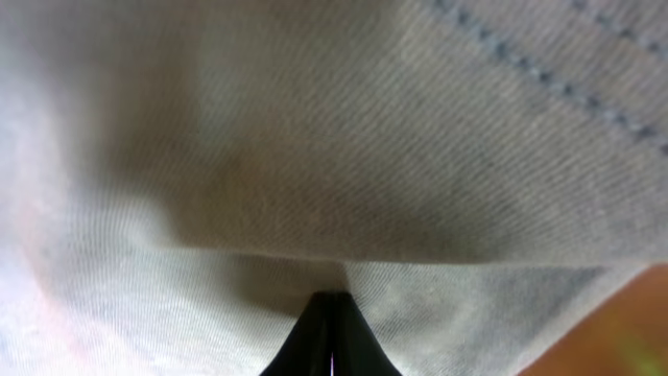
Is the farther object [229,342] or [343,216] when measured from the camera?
[229,342]

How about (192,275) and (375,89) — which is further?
(192,275)

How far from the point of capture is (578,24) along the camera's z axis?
0.060 meters

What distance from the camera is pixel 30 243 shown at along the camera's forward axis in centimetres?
8.3

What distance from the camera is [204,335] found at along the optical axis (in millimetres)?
98

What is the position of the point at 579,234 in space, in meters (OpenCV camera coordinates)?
(0.055, 0.011, 0.074)

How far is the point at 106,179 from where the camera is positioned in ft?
0.240

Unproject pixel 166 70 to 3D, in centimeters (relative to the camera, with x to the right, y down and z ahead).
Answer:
(-3.2, -2.3, 6.6)

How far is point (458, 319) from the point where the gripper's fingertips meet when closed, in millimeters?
37

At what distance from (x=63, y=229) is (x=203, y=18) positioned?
5.9 centimetres

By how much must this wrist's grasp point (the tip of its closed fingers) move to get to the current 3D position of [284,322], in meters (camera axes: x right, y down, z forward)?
(-0.013, 0.004, 0.001)

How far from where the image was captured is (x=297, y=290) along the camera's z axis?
0.301ft

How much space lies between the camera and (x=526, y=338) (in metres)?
0.100

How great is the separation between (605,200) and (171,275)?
103mm

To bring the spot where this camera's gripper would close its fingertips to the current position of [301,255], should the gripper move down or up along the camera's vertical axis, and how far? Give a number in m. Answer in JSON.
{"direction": "up", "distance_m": 0.019}

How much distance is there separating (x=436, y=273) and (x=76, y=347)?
0.359ft

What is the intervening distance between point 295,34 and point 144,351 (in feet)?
0.331

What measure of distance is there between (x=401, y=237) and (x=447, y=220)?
0.035ft

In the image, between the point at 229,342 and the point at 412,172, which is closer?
the point at 412,172

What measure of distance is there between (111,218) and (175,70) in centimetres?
3.8

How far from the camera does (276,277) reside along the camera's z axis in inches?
3.54

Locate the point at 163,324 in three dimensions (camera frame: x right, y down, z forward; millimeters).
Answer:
(-48, 39, 96)

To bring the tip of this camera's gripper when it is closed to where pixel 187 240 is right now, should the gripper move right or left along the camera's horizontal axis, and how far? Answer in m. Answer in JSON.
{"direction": "left", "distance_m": 0.034}

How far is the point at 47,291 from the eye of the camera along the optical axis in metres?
0.090

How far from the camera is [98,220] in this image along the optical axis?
3.06 inches
